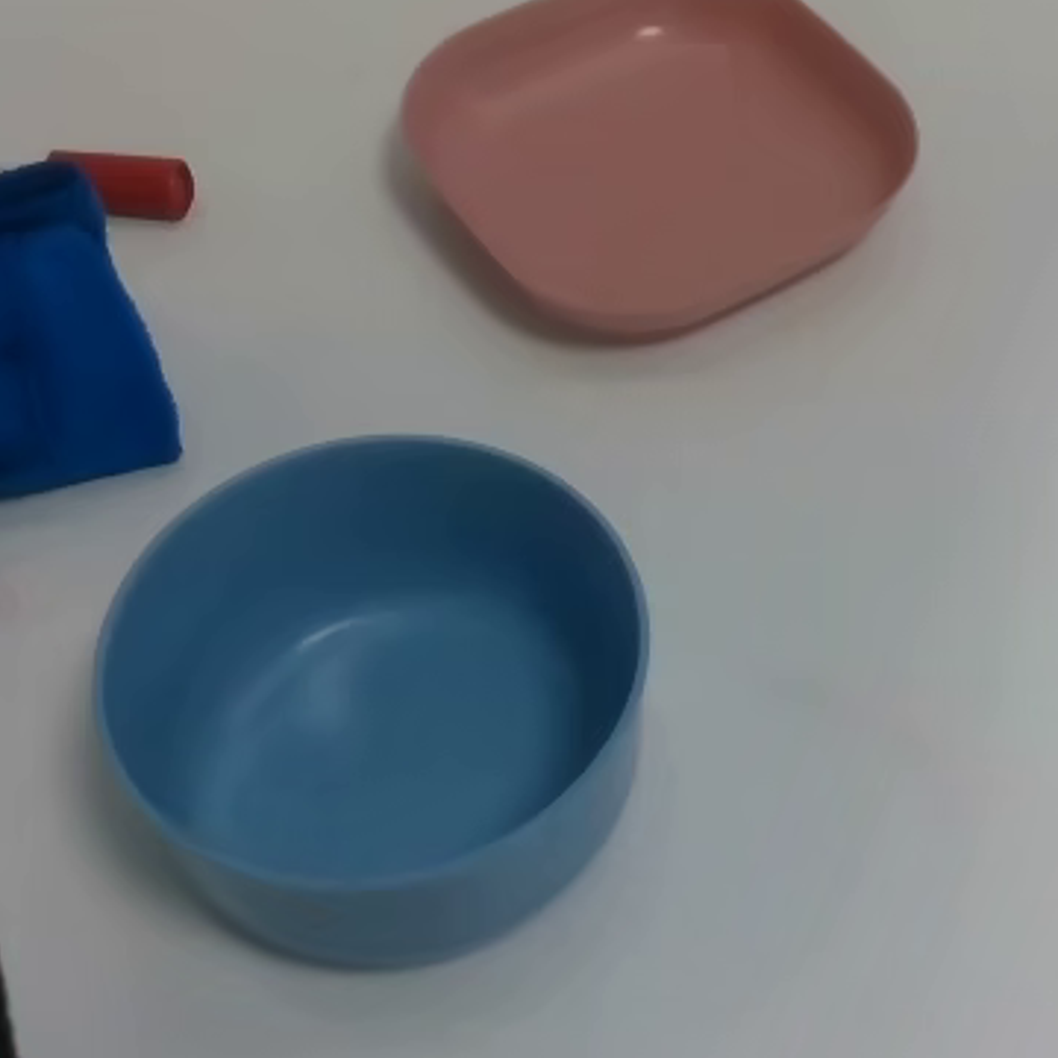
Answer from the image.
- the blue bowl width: 116 mm
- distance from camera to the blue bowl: 415 mm
